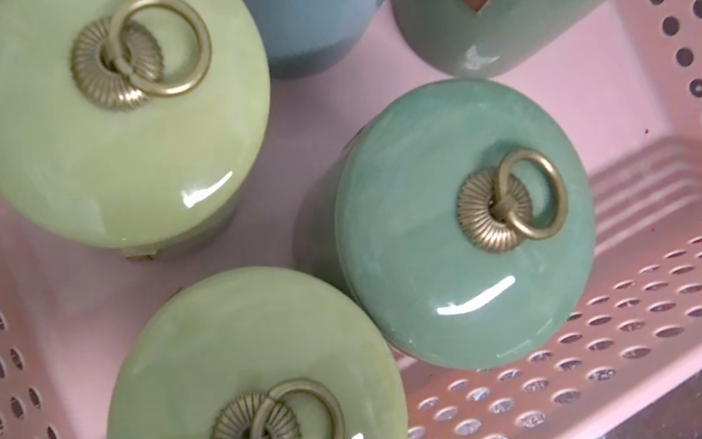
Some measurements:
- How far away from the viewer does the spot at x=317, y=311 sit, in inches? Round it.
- Close to 5 in.
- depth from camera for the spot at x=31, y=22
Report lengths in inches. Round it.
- The camera is 5 in from the spot at x=31, y=22.
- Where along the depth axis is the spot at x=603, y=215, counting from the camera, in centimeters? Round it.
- 27 cm.
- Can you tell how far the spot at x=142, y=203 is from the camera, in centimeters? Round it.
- It's 12 cm away.
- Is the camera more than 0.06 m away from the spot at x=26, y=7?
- Yes
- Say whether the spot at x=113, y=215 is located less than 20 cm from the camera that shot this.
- Yes
